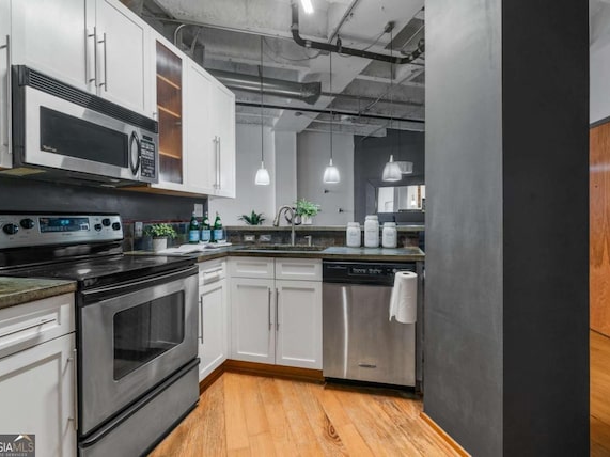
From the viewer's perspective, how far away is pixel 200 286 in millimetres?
2192

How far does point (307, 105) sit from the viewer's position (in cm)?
469

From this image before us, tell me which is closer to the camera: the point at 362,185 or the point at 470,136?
the point at 470,136

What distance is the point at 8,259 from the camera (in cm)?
154

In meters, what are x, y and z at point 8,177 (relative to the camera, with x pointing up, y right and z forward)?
(0.24, -1.42, 1.63)

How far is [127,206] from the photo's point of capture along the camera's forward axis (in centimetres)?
234

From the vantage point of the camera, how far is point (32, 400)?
3.74 ft

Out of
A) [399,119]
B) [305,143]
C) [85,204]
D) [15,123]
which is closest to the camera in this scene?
[15,123]

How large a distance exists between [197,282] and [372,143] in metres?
5.35

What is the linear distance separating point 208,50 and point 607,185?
4.03 m

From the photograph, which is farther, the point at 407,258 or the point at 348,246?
the point at 348,246

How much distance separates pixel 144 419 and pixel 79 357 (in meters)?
0.54

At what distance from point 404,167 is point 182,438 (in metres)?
5.56

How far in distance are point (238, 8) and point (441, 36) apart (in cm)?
167

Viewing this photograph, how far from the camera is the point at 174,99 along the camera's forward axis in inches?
94.2

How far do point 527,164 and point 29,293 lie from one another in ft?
6.16

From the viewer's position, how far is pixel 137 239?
2397mm

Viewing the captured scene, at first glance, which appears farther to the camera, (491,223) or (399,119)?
(399,119)

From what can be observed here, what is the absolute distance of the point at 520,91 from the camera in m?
1.35

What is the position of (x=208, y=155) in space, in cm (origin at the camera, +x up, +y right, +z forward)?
(60, -78, 276)

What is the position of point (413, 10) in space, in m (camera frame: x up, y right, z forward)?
(1.67, 0.84, 2.57)

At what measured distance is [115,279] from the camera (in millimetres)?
1449

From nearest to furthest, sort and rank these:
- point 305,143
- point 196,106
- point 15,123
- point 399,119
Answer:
point 15,123 < point 196,106 < point 399,119 < point 305,143
